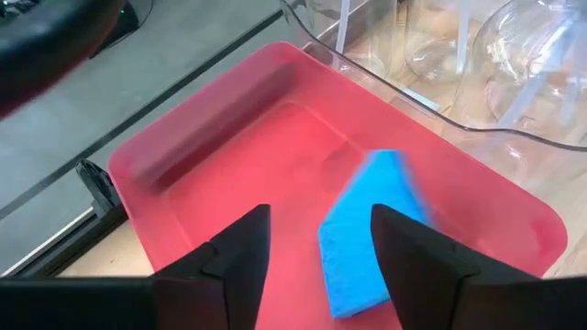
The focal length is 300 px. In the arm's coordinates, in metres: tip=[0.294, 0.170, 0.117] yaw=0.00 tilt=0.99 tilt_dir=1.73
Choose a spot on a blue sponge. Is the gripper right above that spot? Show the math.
Blue sponge: at (349, 289)
Going straight down, the gripper lands at: (349, 287)
Error right in the picture ≈ 0.000 m
Error up in the picture ≈ -0.001 m
Picture right, in the arm's axes = (cos(yaw), sin(yaw)) = (cos(0.00), sin(0.00)) = (1.000, 0.000)
Picture up, in the arm's axes = (-sin(yaw), cos(yaw)) = (0.000, 1.000)
Move = error right × picture right + error up × picture up = 0.000 × (1.000, 0.000) + (-0.001) × (0.000, 1.000) = (0.000, -0.001) m
Goal = tip + move = (0.294, 0.170) + (0.000, -0.001) = (0.294, 0.169) m
Distance to move = √(0.000² + (-0.001)²) = 0.001 m
Lined up (within 0.02 m)? 0.001 < 0.02, so yes
